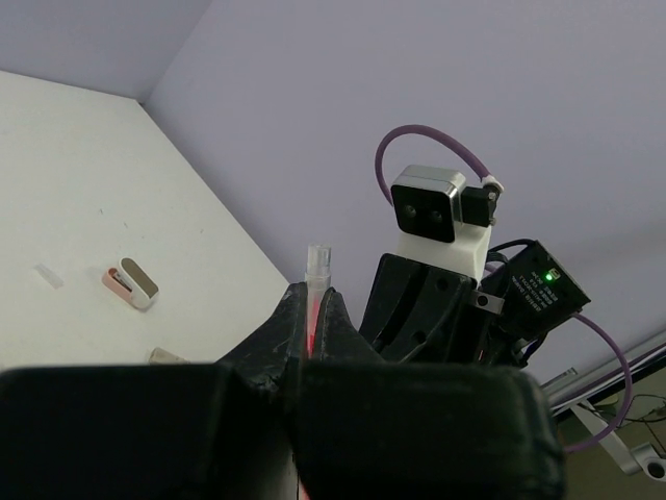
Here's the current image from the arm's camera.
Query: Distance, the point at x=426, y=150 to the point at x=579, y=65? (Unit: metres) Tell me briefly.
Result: roughly 0.264 metres
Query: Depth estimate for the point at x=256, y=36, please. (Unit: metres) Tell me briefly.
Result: That's 0.796 metres.
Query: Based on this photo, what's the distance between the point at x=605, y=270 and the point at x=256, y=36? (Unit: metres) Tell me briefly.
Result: About 0.763 metres.
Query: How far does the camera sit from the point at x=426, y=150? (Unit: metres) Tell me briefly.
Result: Its depth is about 0.733 metres.
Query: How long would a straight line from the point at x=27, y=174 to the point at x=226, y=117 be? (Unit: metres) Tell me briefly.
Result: ~0.405 metres
